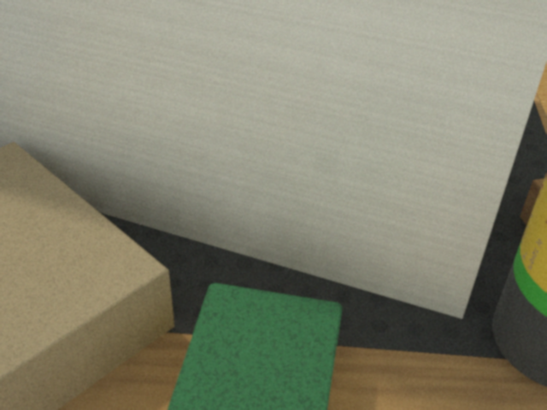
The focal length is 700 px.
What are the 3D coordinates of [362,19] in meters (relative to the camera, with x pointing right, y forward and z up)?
(0.040, 0.314, 0.083)

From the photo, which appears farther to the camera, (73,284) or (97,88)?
(97,88)

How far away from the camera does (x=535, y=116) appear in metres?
0.57

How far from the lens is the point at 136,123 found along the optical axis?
405mm

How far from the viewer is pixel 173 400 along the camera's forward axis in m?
0.32

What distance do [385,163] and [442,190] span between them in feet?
0.10

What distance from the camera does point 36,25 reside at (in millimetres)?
385

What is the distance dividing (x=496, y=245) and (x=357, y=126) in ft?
0.53

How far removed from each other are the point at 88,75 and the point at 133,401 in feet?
0.59

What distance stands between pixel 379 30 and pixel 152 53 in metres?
0.12

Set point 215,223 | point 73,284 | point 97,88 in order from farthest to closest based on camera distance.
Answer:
point 215,223, point 97,88, point 73,284

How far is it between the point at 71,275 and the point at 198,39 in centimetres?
13.8

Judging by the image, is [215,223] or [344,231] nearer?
[344,231]

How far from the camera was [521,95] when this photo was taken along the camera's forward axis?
1.016 ft

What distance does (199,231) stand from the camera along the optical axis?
17.52 inches

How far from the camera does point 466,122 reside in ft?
1.08

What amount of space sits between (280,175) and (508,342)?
0.15 meters

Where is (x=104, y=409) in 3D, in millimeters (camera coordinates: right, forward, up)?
(-87, 359, -105)

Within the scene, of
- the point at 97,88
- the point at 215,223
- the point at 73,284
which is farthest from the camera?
the point at 215,223

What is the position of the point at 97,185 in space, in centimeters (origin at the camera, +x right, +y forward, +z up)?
(-11.4, 45.3, 1.2)

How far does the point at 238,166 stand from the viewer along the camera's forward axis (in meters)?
0.40

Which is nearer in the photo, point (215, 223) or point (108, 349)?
point (108, 349)

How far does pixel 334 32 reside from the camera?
32.3 cm
